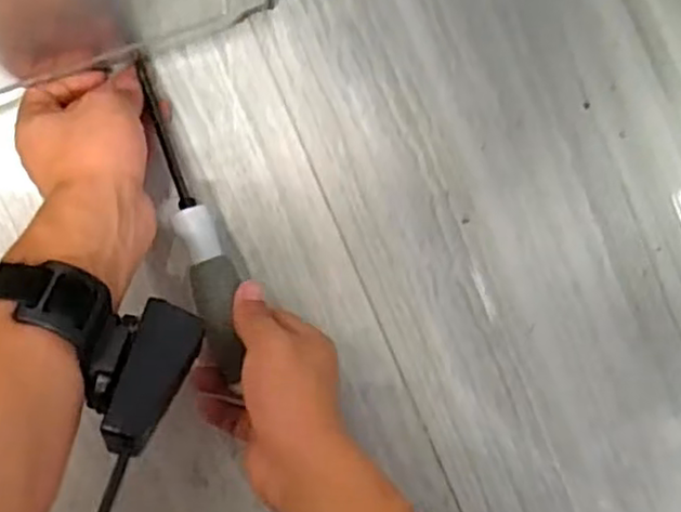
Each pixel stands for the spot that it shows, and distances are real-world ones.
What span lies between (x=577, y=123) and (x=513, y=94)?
0.05 meters

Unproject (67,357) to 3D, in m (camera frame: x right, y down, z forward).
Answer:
(-0.117, 0.044, 0.319)

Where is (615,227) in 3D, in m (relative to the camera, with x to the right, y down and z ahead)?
(0.187, -0.019, 0.507)

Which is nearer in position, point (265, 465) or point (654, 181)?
point (265, 465)

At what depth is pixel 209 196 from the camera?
0.47 m

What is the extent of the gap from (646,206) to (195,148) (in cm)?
30.6

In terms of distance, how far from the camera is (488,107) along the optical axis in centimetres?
49.3

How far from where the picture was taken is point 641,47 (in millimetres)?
505

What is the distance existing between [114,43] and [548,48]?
27.8 cm

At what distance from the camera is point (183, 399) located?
1.575 ft

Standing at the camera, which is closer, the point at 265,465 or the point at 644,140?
the point at 265,465

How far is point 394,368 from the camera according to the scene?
496 mm

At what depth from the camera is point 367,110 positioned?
48.4 cm

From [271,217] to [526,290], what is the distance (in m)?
0.18

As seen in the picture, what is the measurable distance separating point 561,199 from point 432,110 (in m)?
0.11

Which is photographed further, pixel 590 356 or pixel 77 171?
pixel 590 356

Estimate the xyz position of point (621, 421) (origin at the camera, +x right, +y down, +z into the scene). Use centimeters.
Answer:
(19.5, 11.5, 51.5)

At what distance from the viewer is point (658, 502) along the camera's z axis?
1.708ft

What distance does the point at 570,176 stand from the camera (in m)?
0.50

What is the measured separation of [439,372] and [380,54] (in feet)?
0.70

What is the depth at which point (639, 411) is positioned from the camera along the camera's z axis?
20.31 inches
